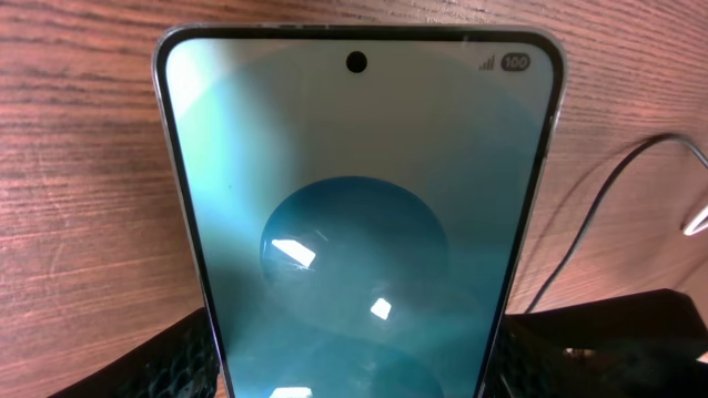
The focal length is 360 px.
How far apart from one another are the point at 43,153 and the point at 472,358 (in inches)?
4.24

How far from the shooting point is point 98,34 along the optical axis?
72 millimetres

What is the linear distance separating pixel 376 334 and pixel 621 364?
0.090 metres

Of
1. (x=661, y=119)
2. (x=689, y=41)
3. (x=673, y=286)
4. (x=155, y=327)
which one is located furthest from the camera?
(x=673, y=286)

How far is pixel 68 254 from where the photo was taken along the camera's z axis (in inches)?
3.77

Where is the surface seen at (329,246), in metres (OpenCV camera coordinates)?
(-0.005, 0.009, 0.070)

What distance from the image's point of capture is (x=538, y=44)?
0.054 m

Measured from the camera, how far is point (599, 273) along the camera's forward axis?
1.185 feet

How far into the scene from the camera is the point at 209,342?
0.087 m

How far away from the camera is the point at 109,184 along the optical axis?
0.090 m

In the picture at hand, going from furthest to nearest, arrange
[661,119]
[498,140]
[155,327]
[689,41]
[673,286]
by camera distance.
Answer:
[673,286]
[661,119]
[689,41]
[155,327]
[498,140]

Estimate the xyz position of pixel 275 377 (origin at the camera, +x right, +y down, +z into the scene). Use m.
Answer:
(-0.019, 0.043, 0.086)

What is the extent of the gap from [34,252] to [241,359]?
0.200 ft

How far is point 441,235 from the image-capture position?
69mm

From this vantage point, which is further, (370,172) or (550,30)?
(550,30)

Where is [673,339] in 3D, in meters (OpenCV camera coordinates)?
(0.096, 0.043, 0.107)

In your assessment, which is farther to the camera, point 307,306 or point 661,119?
point 661,119

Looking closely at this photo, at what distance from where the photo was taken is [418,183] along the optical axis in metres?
0.065

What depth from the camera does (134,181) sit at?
92 millimetres

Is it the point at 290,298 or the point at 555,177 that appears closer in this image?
the point at 290,298

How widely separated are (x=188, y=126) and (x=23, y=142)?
46mm

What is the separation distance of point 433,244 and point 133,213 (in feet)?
0.264

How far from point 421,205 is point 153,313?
10.5 cm
